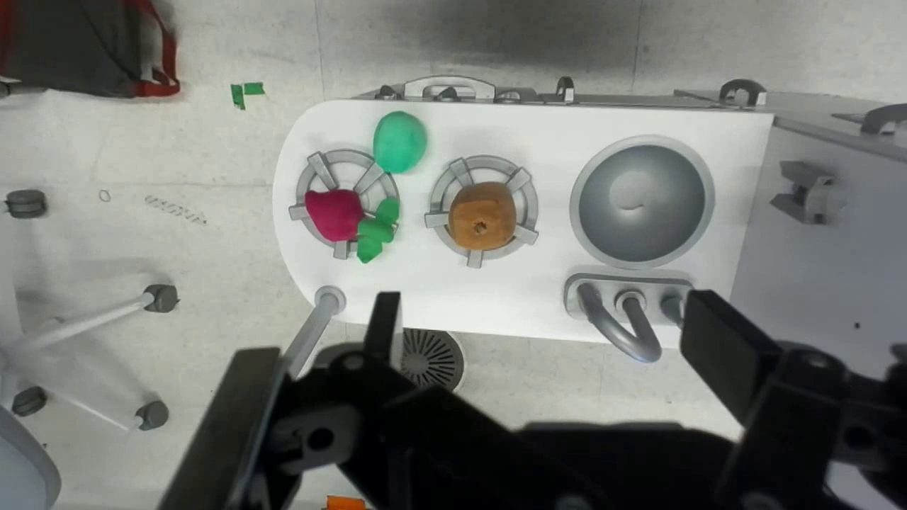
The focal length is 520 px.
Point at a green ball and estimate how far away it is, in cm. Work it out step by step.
Location: (399, 142)
Endpoints: (400, 111), (400, 173)
Apparent span = 173 - 111 = 62 px
Actual span: about 6.7 cm
Depth = focal length * actual span / apparent span = 520 * 6.7 / 62 = 56.2 cm
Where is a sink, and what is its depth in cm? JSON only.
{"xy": [640, 202], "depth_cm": 62.7}
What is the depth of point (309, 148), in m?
0.64
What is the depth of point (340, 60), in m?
1.06
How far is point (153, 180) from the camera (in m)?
1.21
